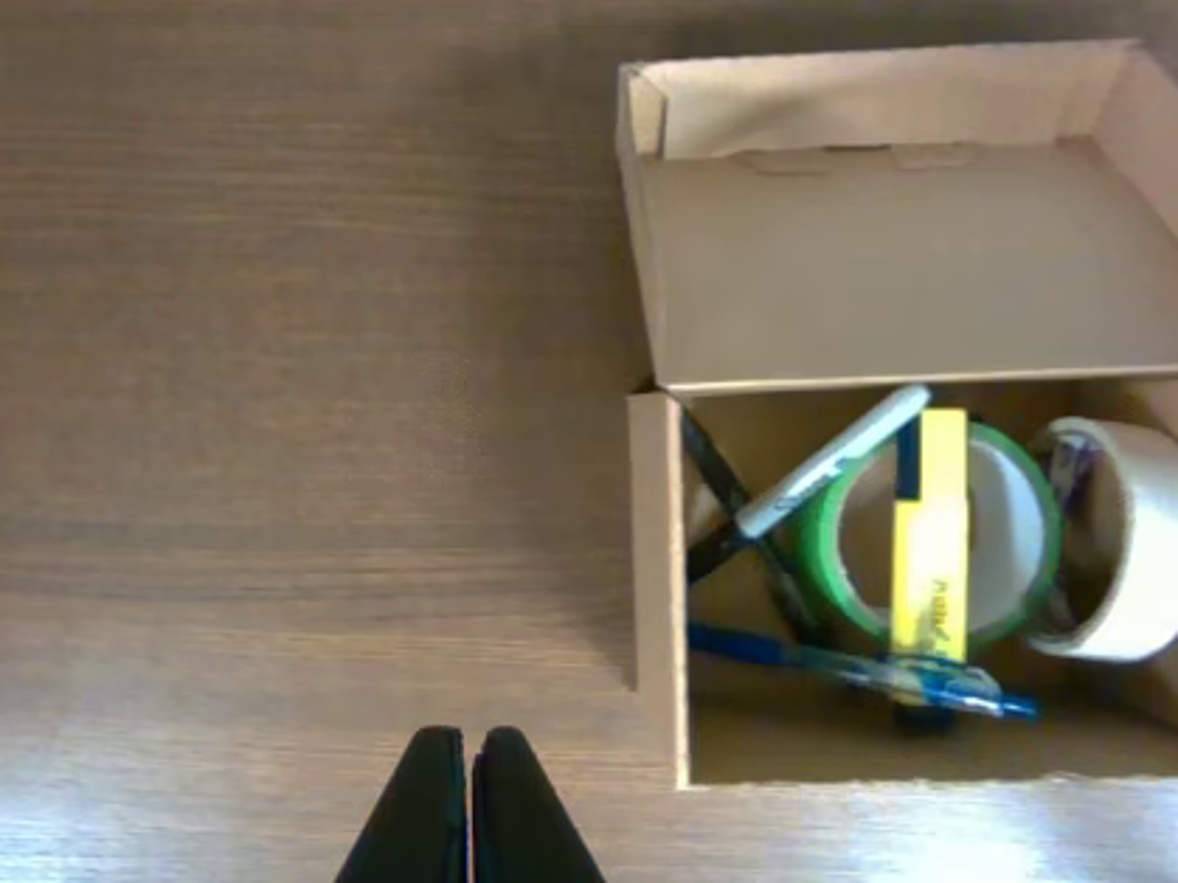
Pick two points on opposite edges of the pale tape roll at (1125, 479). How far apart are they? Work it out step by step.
Physical span ≈ 8.2 cm
Edges: (1119, 662), (1122, 426)
Span in the image = √((1122 − 1119)² + (662 − 426)²) = 236 px
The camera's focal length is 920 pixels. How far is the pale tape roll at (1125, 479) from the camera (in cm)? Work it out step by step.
Distance from the camera = focal length × physical span ÷ span in the image = 920 × 8.2 ÷ 236 = 32.0 cm
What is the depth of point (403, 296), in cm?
40.0
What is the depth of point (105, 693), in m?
0.414
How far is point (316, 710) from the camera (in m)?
0.410
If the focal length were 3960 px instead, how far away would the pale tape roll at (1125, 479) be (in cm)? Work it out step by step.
Distance from the camera = focal length × physical span ÷ span in the image = 3960 × 8.2 ÷ 236 = 137.6 cm
